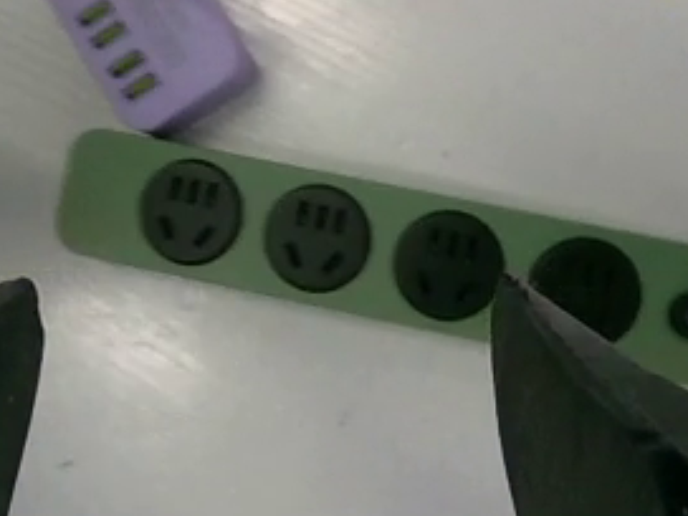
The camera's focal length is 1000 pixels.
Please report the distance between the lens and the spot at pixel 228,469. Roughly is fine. 376 mm.
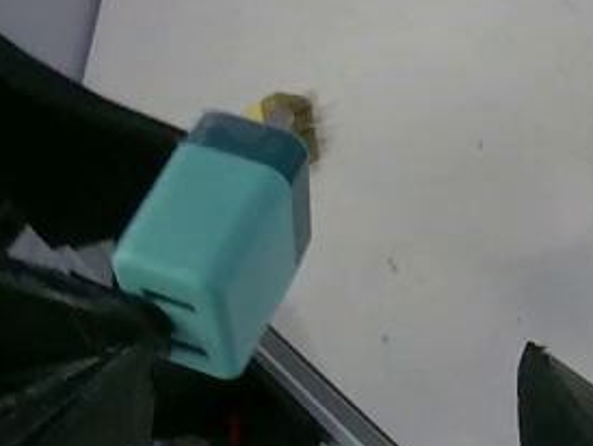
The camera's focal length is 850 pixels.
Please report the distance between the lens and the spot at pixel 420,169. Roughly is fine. 446 mm.
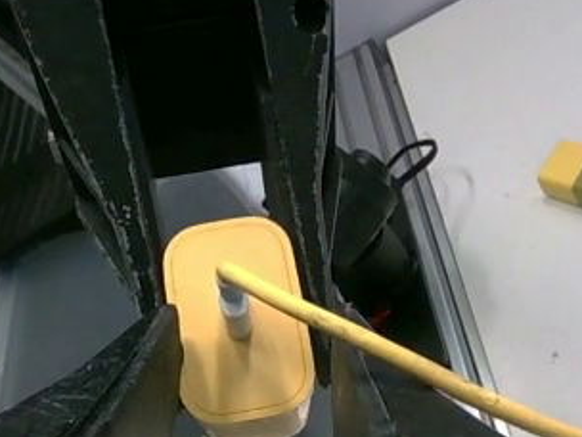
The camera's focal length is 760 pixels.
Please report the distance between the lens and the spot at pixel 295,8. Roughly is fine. 168 mm.
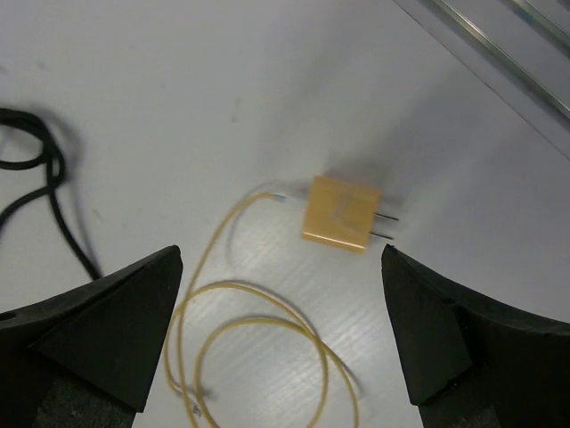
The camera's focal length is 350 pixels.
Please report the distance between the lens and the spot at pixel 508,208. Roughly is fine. 216 mm.
